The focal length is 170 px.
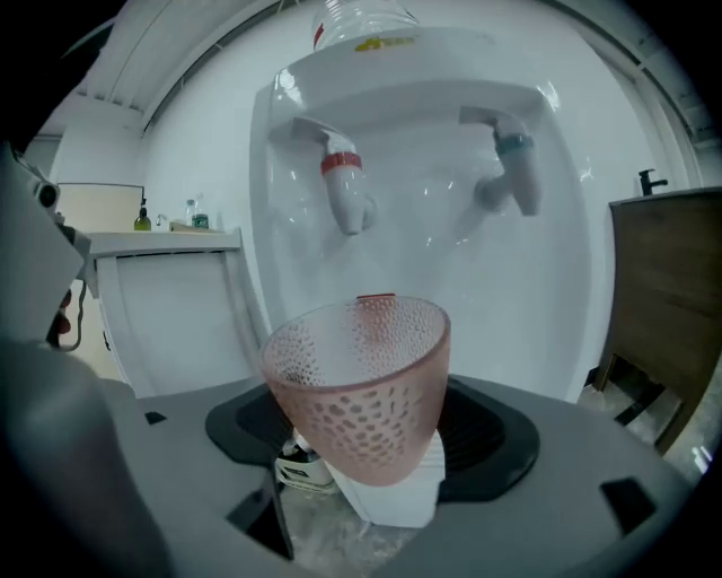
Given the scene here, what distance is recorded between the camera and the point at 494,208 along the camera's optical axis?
3.95 inches

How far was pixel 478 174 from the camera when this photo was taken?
0.100 meters

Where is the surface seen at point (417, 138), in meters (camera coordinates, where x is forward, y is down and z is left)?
(0.107, -0.120, -0.045)

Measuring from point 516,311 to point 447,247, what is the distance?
0.250 feet

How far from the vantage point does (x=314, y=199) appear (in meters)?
0.132

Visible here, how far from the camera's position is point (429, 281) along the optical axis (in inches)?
4.88

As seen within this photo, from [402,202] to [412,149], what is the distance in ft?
0.154

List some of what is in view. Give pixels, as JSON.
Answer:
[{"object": "pink dotted translucent cup", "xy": [359, 384]}, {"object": "blue tap", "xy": [514, 171]}, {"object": "dark wooden vanity", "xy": [667, 292]}, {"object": "white water dispenser", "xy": [430, 271]}]

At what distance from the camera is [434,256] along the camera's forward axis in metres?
0.120

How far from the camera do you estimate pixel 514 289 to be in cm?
10.5

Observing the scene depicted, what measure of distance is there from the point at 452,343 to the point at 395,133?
178 mm

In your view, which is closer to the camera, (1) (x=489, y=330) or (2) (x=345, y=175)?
(2) (x=345, y=175)

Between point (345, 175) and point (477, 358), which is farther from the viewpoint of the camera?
point (477, 358)

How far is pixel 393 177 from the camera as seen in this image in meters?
0.118

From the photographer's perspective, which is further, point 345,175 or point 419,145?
point 419,145

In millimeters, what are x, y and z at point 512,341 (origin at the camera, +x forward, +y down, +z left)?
(110, 44, -124)

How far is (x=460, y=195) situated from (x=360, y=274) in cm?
10.0

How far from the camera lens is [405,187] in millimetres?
117
